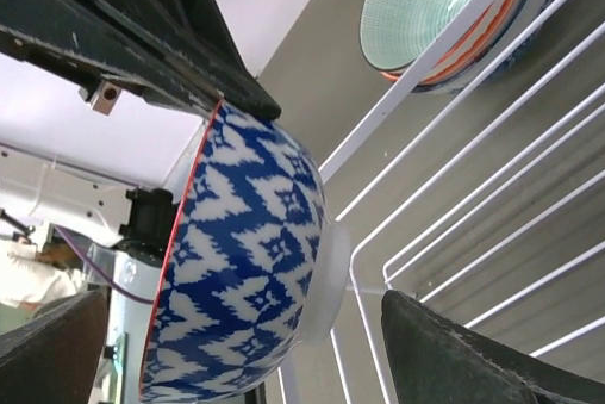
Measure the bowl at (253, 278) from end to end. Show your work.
Real span ≈ 8.8 cm
Edge pixels: (220, 398), (292, 139)
Span in pixels = √((292 - 220)² + (398 - 139)²) = 269 px
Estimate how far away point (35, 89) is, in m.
0.784
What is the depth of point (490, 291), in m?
0.284
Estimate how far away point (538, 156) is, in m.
0.276
